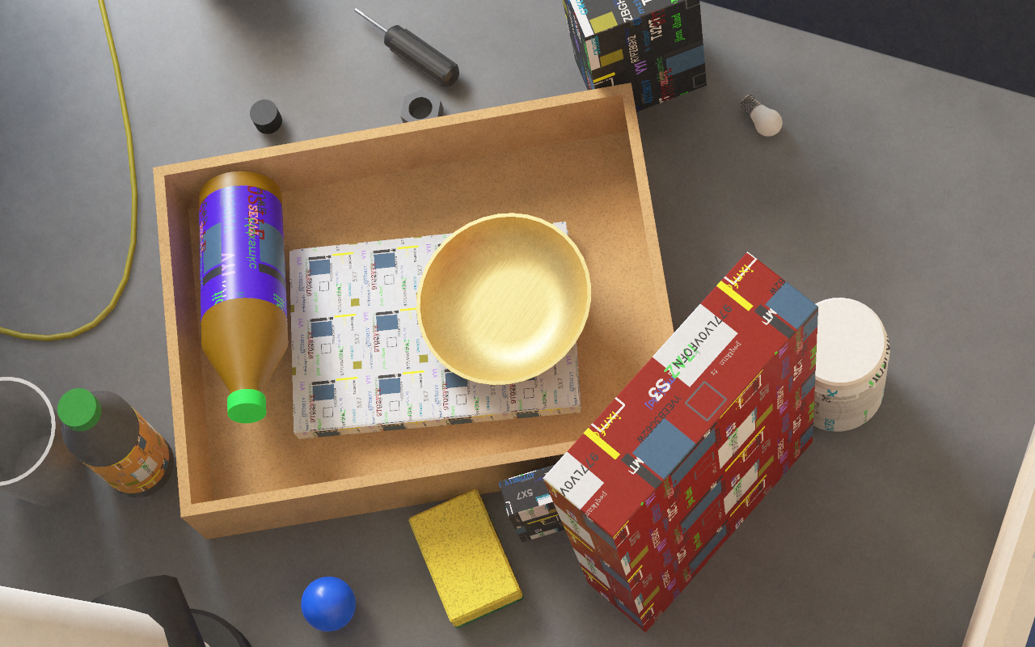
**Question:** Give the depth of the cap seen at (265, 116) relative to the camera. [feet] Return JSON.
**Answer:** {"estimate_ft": 5.8}

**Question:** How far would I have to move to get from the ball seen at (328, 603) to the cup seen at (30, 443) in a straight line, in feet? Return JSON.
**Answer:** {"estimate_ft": 1.0}

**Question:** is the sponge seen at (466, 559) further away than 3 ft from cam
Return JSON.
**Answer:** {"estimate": true}

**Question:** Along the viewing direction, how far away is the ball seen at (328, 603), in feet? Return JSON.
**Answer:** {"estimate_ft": 5.2}

